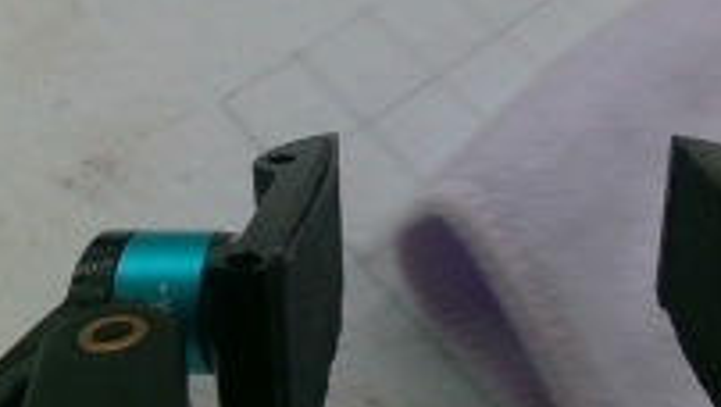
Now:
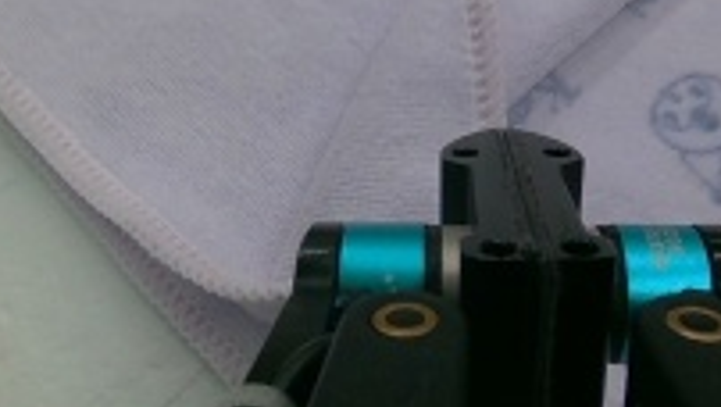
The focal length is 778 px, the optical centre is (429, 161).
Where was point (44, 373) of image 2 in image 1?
[131, 65]
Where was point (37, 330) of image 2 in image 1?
[128, 36]
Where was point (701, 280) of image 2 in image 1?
on the gripper
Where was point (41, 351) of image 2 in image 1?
[129, 50]
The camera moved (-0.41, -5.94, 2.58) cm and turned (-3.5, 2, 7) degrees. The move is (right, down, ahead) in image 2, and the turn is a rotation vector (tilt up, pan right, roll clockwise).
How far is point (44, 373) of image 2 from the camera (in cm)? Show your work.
In image 1: (131, 65)
Lens distortion: small
With the camera's turn undone = (131, 65) rotated by (3.5, -2, -7) degrees = (84, 54)
Shift in y = 54 − 373 = -319 px
Pixels from centre = 54 − 161 = -107 px
Depth = (focal length × move down − pixels from centre × move ahead) ÷ shift = (778 × (-5.94) − (-107) × 2.58) ÷ (-319) = (-4621.32 − (-276.06)) ÷ (-319) = -4345.26 ÷ (-319) = 13.6 cm
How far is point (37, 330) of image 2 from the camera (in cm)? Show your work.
In image 1: (128, 36)
Lens distortion: small
With the camera's turn undone = (128, 36) rotated by (3.5, -2, -7) degrees = (77, 25)
Shift in y = 25 − 330 = -305 px
Pixels from centre = 25 − 161 = -136 px
Depth = (focal length × move down − pixels from centre × move ahead) ÷ shift = (778 × (-5.94) − (-136) × 2.58) ÷ (-305) = (-4621.32 − (-350.88)) ÷ (-305) = -4270.44 ÷ (-305) = 14.0 cm
